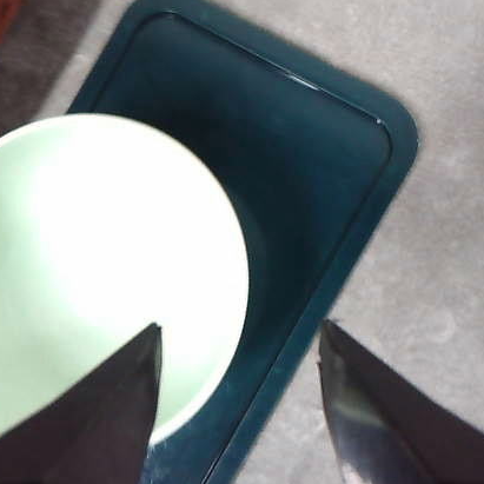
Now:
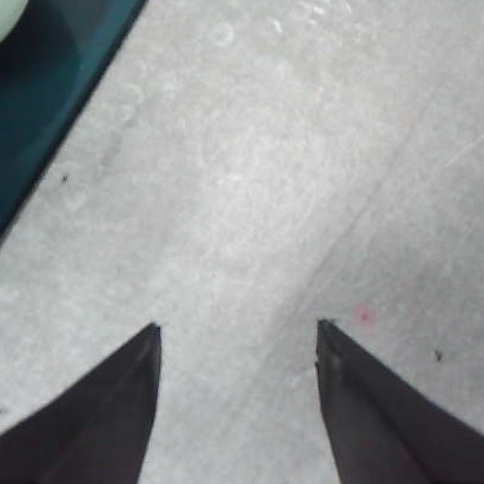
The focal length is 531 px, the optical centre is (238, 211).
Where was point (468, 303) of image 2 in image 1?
out of view
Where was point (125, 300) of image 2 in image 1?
out of view
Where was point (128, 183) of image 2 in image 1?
out of view
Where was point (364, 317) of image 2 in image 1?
out of view
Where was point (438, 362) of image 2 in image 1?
out of view
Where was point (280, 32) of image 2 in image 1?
out of view
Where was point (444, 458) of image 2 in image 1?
on the gripper
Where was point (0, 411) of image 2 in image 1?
out of view
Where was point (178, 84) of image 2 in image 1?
hidden
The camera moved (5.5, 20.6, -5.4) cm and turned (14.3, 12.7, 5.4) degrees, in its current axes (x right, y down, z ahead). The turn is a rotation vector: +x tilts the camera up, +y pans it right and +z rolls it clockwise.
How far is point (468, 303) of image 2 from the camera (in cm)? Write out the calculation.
Match in image 1: out of view, so can't triangulate
Estimated depth ≈ 25.7 cm
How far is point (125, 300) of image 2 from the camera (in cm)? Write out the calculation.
Match in image 1: out of view, so can't triangulate
Estimated depth ≈ 24.3 cm
